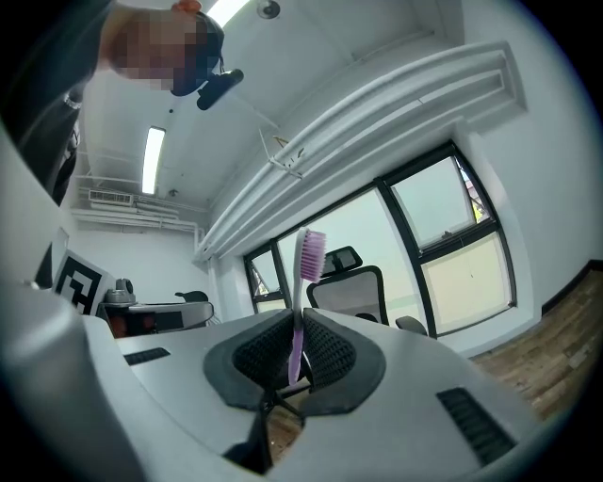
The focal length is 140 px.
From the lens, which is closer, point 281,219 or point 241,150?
point 281,219

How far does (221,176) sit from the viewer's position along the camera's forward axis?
2521 millimetres

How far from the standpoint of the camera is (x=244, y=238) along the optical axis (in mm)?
2317

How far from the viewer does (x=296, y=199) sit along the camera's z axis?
65.52 inches

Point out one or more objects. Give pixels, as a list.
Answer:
- lilac plastic toothbrush [300, 300]

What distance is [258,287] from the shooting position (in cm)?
257.0

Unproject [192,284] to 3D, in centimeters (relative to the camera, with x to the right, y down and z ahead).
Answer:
(-230.3, 102.0, 255.4)

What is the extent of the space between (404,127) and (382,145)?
281mm

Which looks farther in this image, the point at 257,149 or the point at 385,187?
the point at 257,149

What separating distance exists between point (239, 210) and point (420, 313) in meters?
2.361

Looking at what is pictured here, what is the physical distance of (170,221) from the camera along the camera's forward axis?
92.56 inches

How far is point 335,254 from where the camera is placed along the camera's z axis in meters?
1.046

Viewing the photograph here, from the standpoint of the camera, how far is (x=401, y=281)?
119.7 centimetres

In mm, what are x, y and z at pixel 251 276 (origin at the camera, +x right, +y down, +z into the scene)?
(-955, 767, 2670)

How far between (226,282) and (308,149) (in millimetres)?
2812

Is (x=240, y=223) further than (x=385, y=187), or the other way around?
(x=240, y=223)

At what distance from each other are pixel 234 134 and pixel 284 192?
55.80 inches

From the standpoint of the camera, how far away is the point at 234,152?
2.143 m
